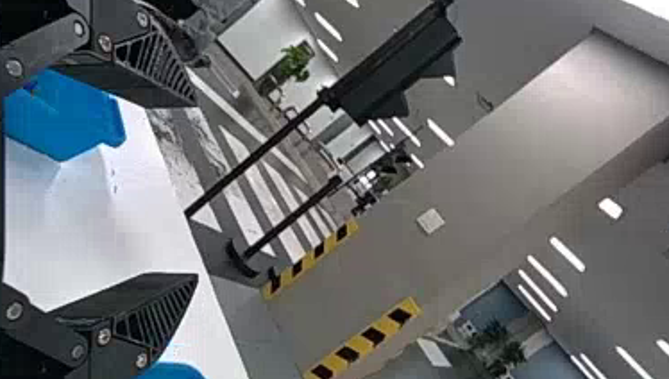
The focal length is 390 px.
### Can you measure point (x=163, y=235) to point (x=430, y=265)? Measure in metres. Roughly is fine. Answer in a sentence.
distance from point (x=163, y=235) to point (x=430, y=265) is roughly 1.9 m

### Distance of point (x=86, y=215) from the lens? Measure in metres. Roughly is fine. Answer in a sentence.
In camera coordinates, point (x=86, y=215) has a depth of 0.5 m.

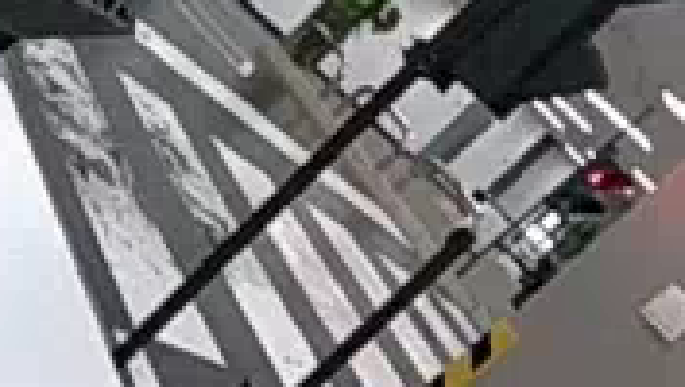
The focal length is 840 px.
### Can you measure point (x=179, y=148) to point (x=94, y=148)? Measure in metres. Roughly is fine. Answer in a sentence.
distance from point (x=179, y=148) to point (x=94, y=148) is roughly 1.0 m

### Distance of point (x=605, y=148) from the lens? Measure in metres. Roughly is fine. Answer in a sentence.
In camera coordinates, point (x=605, y=148) has a depth of 7.5 m.

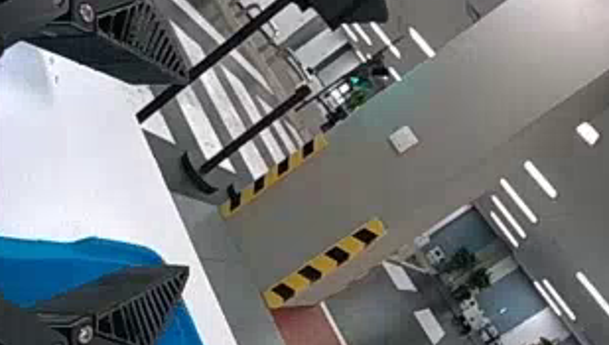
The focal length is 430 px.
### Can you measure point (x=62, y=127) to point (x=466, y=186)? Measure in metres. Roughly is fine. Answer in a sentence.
distance from point (x=62, y=127) to point (x=466, y=186) is roughly 2.3 m

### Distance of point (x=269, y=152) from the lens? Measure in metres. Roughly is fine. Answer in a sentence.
In camera coordinates, point (x=269, y=152) has a depth of 4.9 m.

